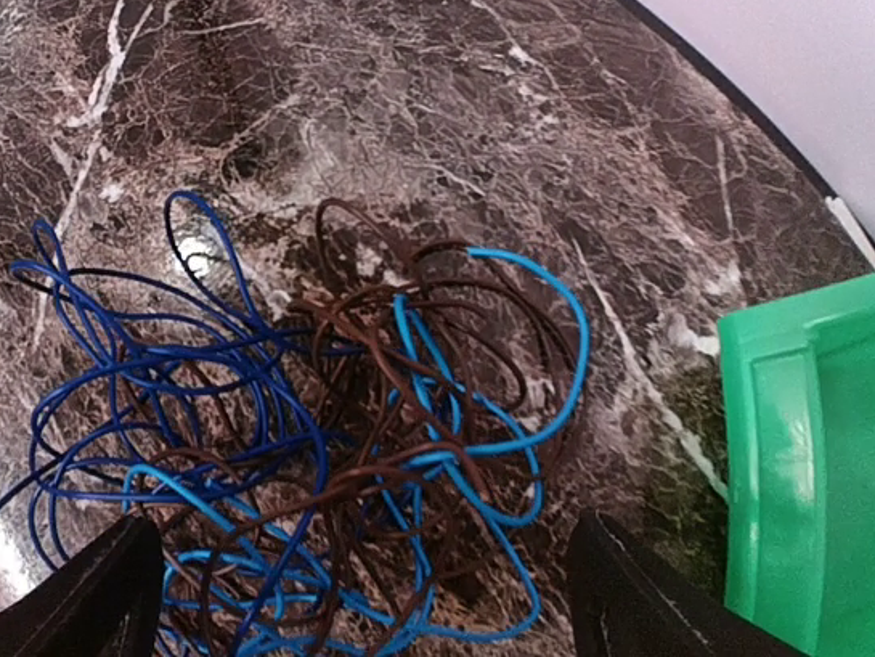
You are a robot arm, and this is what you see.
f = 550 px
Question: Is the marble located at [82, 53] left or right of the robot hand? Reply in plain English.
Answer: Compared with the jaws, the marble located at [82, 53] is off to the left.

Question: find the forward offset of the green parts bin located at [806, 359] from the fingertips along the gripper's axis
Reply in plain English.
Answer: The approach depth from the fingertips to the green parts bin located at [806, 359] is about 1.3 inches.

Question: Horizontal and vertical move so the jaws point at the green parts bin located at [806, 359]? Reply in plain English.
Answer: The gripper is lined up with the green parts bin located at [806, 359] once it moves 4.7 inches to the right and 0.7 inches up.

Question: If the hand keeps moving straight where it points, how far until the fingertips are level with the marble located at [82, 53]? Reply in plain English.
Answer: Along the tool axis, the marble located at [82, 53] sits beyond the tool tip by 6.6 inches.

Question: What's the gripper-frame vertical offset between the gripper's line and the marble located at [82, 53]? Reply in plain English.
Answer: The gripper-frame vertical offset from the gripper line to the marble located at [82, 53] comes out to 3.3 inches up.

